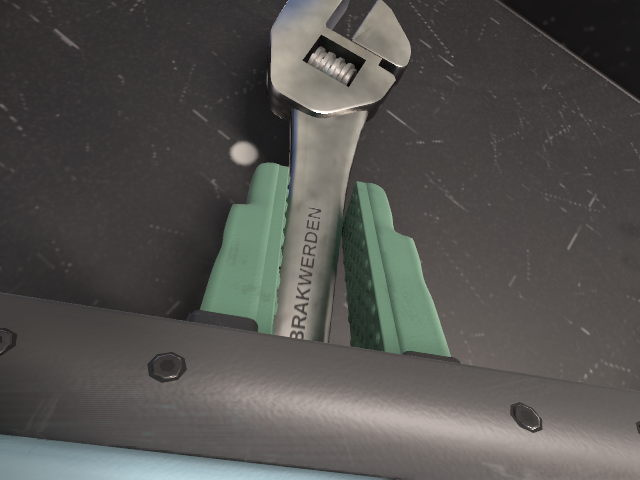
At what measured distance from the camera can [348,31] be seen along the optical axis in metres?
0.24

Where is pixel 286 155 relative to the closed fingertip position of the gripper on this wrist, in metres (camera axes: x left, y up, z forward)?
(0.014, 0.025, 0.054)

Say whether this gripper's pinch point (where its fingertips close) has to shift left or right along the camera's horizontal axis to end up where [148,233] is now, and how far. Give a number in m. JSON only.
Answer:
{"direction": "left", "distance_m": 0.067}

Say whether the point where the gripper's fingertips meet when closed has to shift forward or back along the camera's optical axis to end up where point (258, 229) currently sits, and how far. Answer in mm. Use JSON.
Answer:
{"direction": "back", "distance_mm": 42}

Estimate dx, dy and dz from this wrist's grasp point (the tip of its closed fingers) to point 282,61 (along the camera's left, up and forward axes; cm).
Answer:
(1.2, 5.1, 1.2)

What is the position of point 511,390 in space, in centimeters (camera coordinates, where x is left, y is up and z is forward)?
(-2.9, -2.3, 6.8)

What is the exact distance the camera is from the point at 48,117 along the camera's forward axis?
19.1 cm

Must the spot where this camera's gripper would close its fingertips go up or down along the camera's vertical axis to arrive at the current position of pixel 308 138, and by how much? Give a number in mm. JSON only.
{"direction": "up", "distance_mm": 22}

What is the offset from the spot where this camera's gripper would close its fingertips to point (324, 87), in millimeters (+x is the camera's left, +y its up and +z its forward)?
(-3, 42, 12)

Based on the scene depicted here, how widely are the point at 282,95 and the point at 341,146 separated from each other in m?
0.03

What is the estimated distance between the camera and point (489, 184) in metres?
0.22

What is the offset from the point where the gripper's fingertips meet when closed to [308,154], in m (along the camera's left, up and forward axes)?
(0.003, 0.016, 0.004)

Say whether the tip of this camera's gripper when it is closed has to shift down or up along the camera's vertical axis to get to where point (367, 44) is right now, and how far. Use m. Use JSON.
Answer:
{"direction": "up", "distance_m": 0.063}

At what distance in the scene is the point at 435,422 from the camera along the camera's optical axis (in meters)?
0.06

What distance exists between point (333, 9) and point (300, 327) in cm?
12.5

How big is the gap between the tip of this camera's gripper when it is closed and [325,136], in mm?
25

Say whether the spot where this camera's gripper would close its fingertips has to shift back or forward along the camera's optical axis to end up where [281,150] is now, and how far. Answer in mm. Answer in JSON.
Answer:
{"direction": "forward", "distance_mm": 54}

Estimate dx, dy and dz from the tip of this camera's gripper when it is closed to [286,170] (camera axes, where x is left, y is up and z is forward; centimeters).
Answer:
(0.9, 0.8, -1.0)

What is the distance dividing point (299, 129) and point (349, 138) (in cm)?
1.8

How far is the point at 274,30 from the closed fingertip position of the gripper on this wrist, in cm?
6.8
